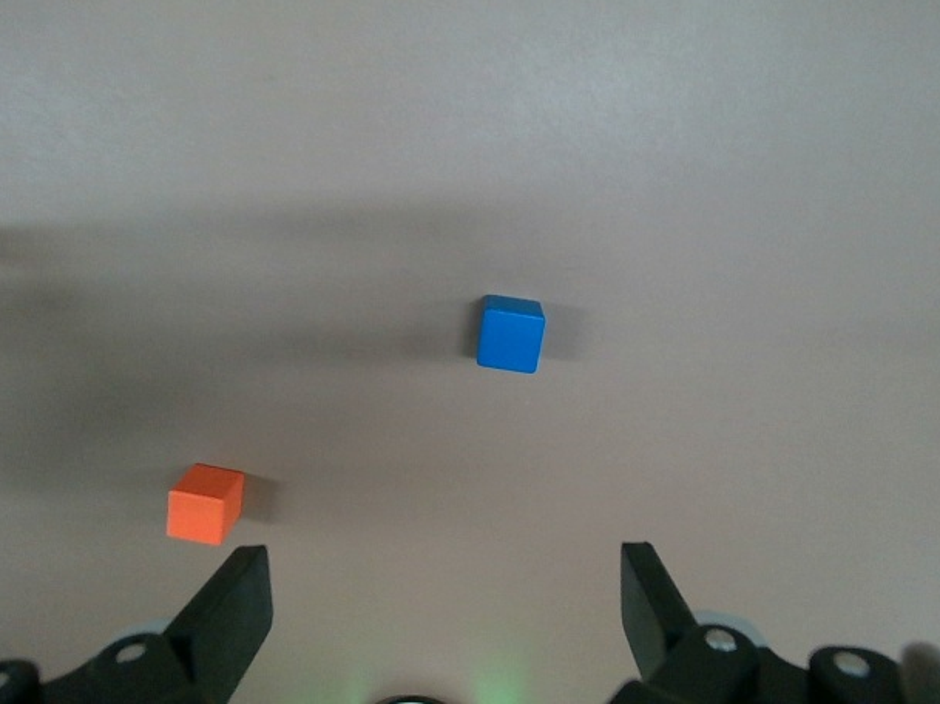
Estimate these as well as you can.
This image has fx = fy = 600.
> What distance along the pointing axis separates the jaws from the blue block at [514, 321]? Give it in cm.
32.3 centimeters
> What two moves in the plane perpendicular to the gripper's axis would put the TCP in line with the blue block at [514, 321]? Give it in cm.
Right 3.7 centimeters and up 3.4 centimeters
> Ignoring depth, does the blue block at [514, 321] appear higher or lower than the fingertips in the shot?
Higher
